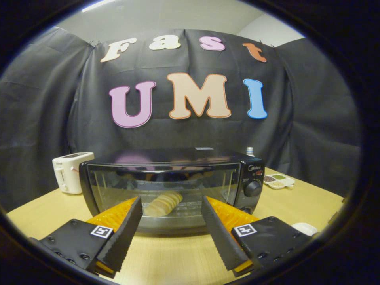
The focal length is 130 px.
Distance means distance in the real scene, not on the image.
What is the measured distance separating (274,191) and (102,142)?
0.922 metres

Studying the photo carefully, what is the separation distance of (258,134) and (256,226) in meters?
0.798

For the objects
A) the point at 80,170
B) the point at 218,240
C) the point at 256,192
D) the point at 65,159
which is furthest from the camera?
the point at 65,159

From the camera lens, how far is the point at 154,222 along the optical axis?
0.578 ft

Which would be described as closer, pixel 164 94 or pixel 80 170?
pixel 80 170

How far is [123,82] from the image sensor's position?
623 mm

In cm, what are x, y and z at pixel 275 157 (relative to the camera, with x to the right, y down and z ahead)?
(63.8, 11.8, 80.0)

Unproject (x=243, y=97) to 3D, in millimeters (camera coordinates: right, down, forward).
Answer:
(328, -313, 702)

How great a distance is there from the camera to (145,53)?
0.617 metres

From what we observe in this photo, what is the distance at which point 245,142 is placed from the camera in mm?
734

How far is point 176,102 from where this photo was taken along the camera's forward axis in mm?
660

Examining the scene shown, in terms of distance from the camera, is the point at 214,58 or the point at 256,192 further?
the point at 214,58

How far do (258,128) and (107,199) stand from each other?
0.840 meters

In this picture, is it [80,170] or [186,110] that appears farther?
[186,110]

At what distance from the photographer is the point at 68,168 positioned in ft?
0.933

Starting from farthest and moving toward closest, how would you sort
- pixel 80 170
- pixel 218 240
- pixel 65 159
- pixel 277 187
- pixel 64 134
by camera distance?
pixel 64 134 → pixel 277 187 → pixel 65 159 → pixel 80 170 → pixel 218 240

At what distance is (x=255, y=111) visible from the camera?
0.727 meters

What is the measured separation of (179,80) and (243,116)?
0.435 m

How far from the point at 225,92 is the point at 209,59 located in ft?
0.919

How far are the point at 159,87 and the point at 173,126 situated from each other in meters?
0.272

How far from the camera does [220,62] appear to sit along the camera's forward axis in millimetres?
664

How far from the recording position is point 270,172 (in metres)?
0.617

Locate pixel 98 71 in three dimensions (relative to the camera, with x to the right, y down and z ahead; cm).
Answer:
(-60.9, -58.7, 59.5)
